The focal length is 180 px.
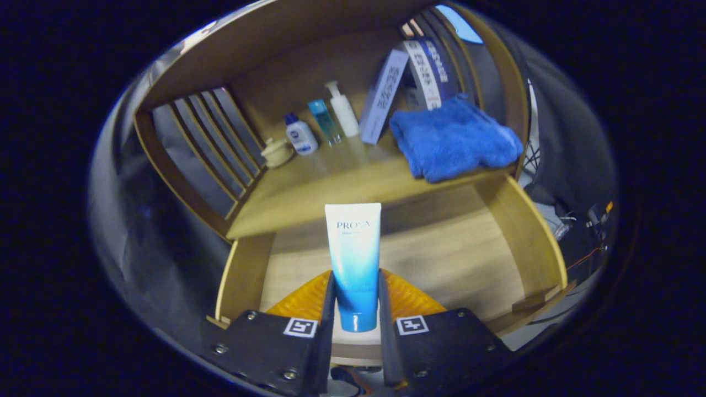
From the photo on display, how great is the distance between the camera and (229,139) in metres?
0.36

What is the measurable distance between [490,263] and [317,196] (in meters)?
0.35

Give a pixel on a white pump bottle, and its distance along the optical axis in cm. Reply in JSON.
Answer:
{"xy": [342, 110], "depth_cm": 40.6}

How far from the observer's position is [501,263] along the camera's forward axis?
23.0 cm

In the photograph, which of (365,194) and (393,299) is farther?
(365,194)

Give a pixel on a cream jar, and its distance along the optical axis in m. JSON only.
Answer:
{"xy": [277, 151], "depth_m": 0.442}

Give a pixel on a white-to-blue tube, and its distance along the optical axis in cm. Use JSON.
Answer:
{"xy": [354, 259], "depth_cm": 12.2}

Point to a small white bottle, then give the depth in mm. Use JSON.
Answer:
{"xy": [300, 135], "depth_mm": 422}

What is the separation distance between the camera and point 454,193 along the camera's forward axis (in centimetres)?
38.1

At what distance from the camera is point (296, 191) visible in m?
0.36

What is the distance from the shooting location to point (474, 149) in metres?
0.19

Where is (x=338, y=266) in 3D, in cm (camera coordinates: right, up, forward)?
(-1.3, -5.0, 12.3)

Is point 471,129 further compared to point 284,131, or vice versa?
point 284,131

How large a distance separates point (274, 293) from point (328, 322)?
12.89 inches

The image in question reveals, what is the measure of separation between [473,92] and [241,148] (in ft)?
1.85

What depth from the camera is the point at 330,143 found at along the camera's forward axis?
0.46m

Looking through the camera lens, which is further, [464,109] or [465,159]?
[464,109]

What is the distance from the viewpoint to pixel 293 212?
0.31 m

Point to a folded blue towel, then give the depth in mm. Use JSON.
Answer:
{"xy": [452, 138], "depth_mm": 219}

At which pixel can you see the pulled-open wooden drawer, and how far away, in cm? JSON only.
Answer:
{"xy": [452, 259], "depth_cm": 27.5}

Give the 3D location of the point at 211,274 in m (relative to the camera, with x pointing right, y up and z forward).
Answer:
(-0.613, -0.332, 0.519)

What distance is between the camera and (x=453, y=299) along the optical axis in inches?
8.70

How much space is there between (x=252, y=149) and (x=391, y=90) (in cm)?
43.5
